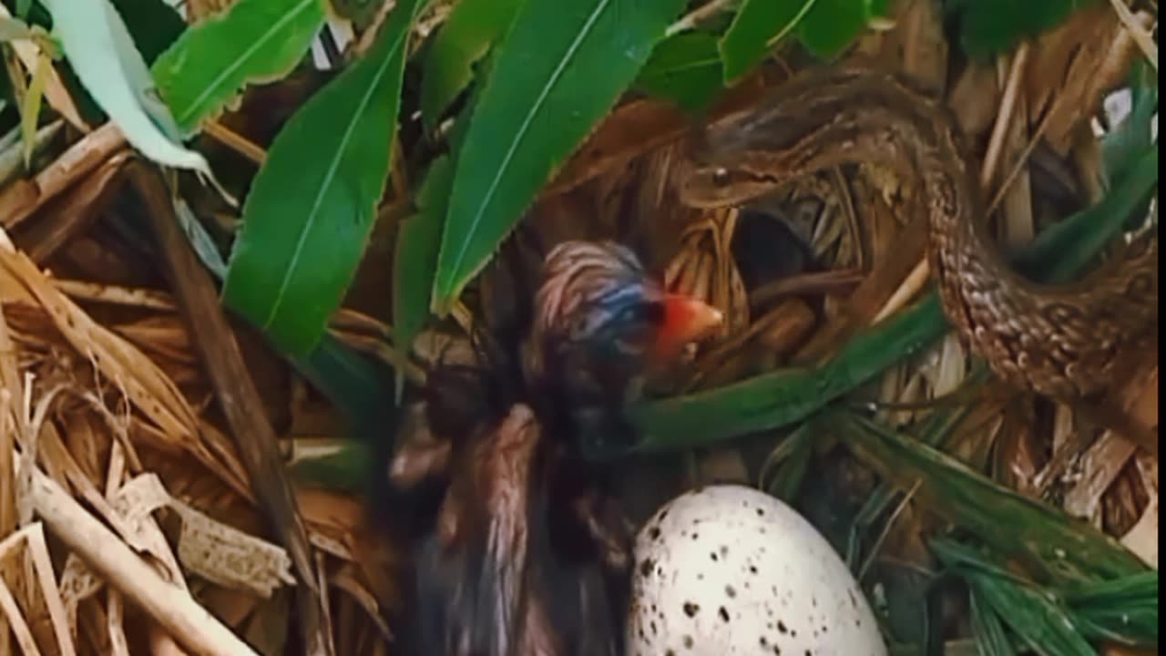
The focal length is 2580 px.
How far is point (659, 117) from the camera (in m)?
0.197
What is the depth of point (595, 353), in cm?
19.6
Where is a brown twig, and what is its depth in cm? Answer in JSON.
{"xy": [71, 210], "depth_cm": 20.5}
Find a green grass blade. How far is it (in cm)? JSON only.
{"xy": [991, 507], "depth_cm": 18.3}
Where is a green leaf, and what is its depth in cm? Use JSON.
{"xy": [787, 386], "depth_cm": 19.3}
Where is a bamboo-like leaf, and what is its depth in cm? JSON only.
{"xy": [419, 254], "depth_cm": 19.9}
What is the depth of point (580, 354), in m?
0.196
